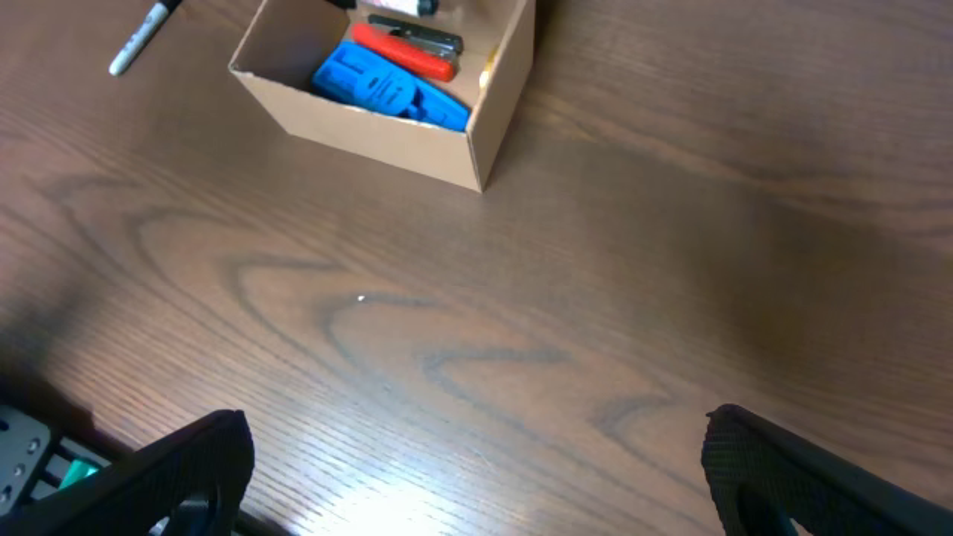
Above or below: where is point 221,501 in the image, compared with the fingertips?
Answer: In the image, point 221,501 is below the fingertips.
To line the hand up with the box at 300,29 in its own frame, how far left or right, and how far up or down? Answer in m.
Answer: Move the gripper 0.148 m to the left and 0.085 m up.
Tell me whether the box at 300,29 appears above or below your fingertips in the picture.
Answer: In the picture, the box at 300,29 is above the fingertips.
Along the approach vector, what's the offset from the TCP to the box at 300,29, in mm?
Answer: About 380 mm along the axis.
